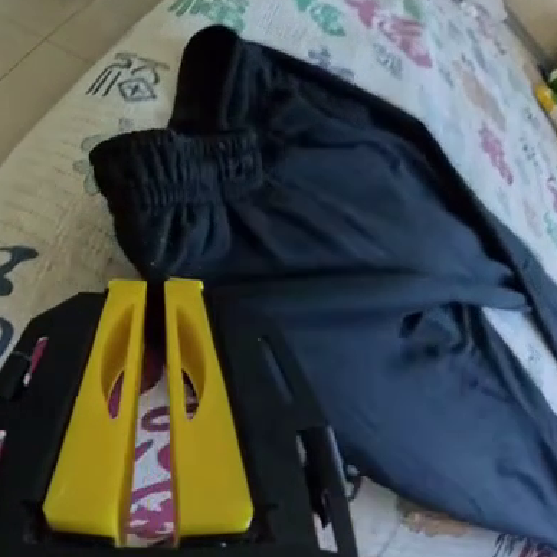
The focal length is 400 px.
(1) Find the depth of the point at (75, 213).
Solution: It's about 26.8 cm away.
(2) I'm trying to tell which is farther from the camera, the point at (277, 28) or the point at (482, 167).
Solution: The point at (482, 167) is further.
(3) Which is farther out, the point at (71, 0) or the point at (366, 524)?
Solution: The point at (71, 0), it's more distant.
(4) Checking: how far is the point at (416, 6) from my camera right now?
Solution: Around 95.2 cm.
(5) Please tell me the depth of the point at (405, 520) as seen from the camera.
Solution: About 40.3 cm from the camera.
(6) Could you tell me how far apart the point at (366, 524) and the point at (416, 6) really are?
Solution: Around 116.2 cm.
